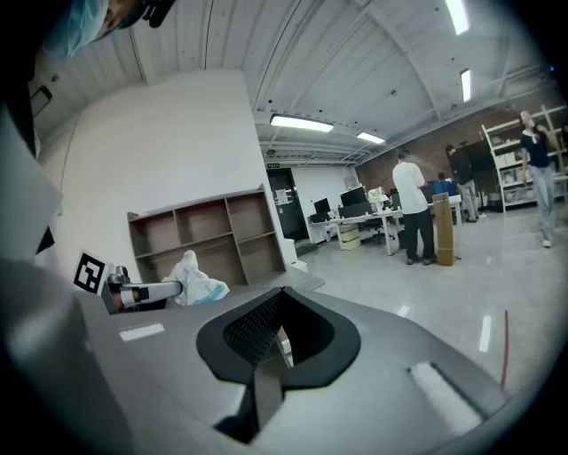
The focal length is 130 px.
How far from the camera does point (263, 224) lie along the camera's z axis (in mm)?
951

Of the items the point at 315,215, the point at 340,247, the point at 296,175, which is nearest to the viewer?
the point at 340,247

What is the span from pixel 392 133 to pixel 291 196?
3.842 metres

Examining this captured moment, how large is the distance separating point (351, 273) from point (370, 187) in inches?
154.29

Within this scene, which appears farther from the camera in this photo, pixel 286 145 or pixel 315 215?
pixel 315 215

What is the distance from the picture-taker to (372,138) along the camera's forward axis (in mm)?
2727

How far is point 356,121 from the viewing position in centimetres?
248.8

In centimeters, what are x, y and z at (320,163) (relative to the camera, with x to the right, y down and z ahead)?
(125.2, -214.7, 451.4)

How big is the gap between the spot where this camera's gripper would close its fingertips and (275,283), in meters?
0.660

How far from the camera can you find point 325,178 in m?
4.494

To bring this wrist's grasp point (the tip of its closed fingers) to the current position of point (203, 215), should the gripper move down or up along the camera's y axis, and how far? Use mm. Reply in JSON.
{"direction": "up", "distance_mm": 108}

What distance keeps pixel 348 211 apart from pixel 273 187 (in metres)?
2.256

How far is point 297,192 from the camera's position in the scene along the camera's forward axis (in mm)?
4073

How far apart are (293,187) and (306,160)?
0.930 m

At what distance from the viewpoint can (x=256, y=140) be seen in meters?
0.999

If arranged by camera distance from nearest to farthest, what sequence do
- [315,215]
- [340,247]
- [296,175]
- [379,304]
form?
[379,304] < [340,247] < [315,215] < [296,175]

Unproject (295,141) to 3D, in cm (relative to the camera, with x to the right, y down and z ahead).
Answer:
(24.6, -199.3, 297.1)

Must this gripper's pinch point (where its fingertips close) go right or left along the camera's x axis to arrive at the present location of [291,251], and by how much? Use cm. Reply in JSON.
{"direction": "right", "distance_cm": 7.0}

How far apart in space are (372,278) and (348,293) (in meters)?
0.428

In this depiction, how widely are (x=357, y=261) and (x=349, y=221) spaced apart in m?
0.889

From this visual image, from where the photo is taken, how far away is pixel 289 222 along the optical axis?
396.0 centimetres

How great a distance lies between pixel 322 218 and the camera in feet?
11.211

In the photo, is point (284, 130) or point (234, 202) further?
point (284, 130)

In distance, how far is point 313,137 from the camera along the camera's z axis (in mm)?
2963

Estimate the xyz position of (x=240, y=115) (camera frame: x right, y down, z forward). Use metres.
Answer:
(-0.392, -0.944, 0.961)

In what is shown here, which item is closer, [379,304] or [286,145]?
[379,304]

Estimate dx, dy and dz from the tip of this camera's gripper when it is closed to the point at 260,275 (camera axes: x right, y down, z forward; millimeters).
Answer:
(-166, 301, 769)
